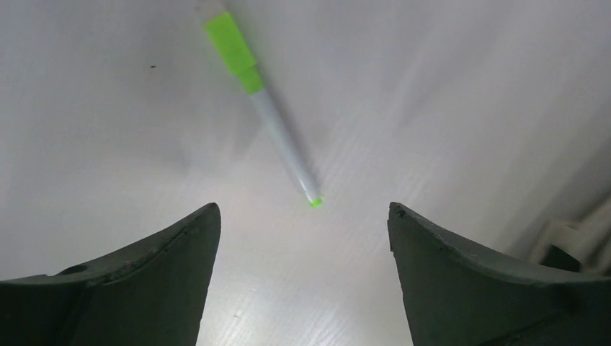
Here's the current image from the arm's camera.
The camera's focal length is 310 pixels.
Tell me how far into the scene the green cap near (232, 47) sits, measured from the camera. 13.6 centimeters.
Find the depth of point (165, 267). 9.1 centimeters.
how far away is point (19, 58) from the camera in this shot 13.4 centimeters.
distance the green cap near (232, 47) and point (165, 267) 9.5 centimeters.
